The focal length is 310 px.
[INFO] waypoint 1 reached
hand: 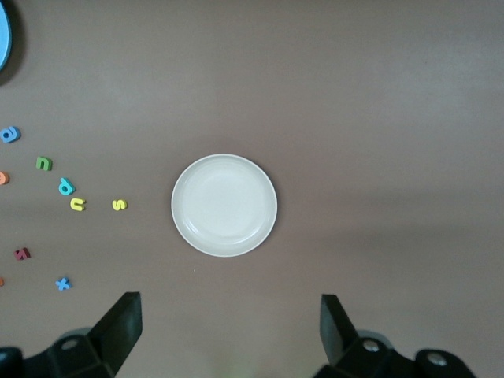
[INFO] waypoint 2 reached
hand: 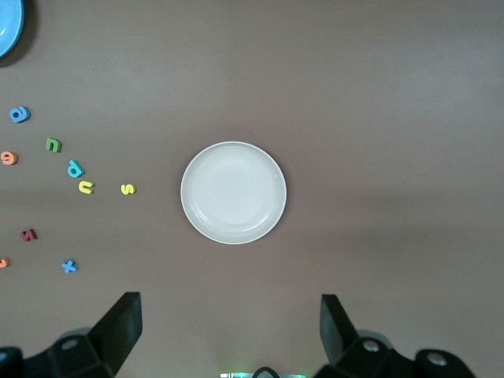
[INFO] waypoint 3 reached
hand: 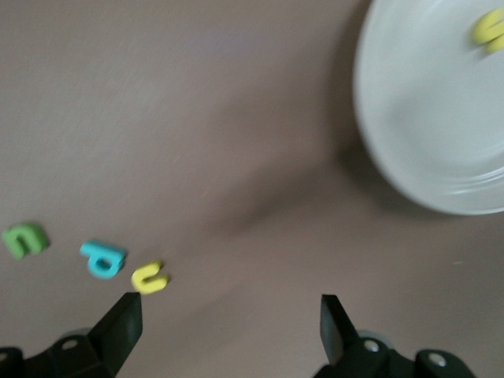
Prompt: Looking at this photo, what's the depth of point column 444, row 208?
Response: Roughly 225 mm.

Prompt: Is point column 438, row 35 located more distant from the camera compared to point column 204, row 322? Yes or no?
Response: no

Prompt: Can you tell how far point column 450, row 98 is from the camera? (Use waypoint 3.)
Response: Maybe 218 mm.

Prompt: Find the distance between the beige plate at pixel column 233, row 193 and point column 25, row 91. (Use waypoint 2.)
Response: My estimate is 437 mm.

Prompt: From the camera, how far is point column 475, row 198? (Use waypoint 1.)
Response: Roughly 583 mm.

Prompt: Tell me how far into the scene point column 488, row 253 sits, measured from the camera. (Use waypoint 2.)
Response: Roughly 612 mm.

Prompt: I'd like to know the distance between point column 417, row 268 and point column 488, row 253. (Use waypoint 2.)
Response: Around 145 mm.

